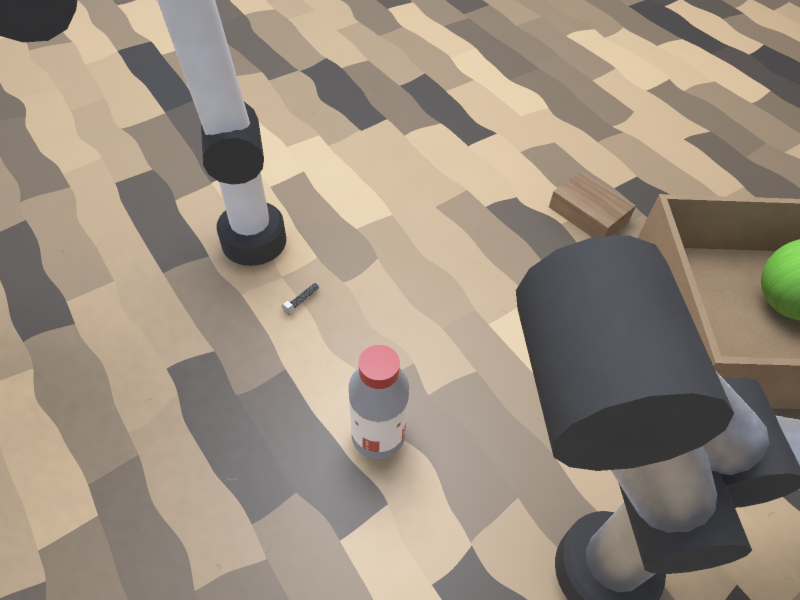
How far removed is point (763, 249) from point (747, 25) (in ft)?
1.64

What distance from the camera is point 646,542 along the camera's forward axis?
0.35m

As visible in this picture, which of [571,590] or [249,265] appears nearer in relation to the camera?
[571,590]

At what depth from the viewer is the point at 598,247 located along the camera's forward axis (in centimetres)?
21.4

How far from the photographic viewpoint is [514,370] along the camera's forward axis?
596 millimetres

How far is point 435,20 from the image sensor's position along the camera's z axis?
0.97 m

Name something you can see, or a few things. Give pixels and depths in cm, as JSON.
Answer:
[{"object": "block", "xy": [591, 206], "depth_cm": 69.6}]

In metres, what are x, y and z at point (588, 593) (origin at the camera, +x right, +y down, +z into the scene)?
(0.134, 0.208, 0.446)

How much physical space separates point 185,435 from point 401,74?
578mm

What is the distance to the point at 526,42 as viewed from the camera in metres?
0.94

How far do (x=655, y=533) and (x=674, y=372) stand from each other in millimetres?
199

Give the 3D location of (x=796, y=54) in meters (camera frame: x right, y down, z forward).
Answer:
(0.594, -0.368, 0.944)

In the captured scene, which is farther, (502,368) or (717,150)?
(717,150)

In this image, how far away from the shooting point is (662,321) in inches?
7.71

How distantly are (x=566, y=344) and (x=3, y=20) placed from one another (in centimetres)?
30.1

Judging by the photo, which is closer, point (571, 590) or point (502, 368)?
point (571, 590)

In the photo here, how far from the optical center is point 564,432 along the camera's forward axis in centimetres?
19.5

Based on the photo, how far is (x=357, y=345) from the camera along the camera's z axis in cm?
60.7
